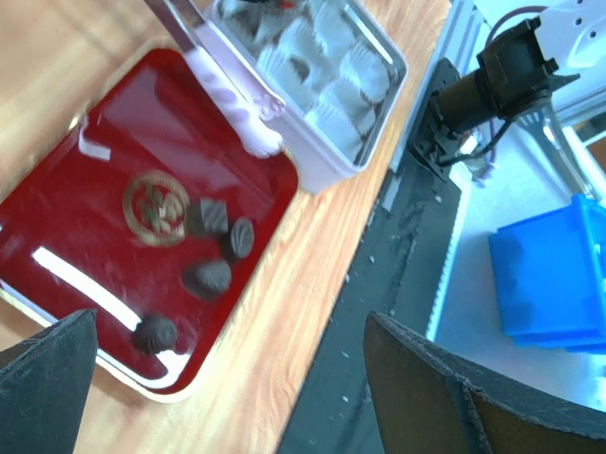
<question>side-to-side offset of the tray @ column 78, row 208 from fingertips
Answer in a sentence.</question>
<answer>Measured left/right from the fingertips, the tray @ column 78, row 208 sits 10.2 cm left.</answer>
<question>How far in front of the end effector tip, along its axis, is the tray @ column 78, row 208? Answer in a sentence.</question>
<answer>For the fingertips to be even with the tray @ column 78, row 208, the arm must advance 14.8 cm.</answer>
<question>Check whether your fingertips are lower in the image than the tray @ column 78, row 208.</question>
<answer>Yes.</answer>
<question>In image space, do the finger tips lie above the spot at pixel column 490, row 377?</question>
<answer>Yes.</answer>
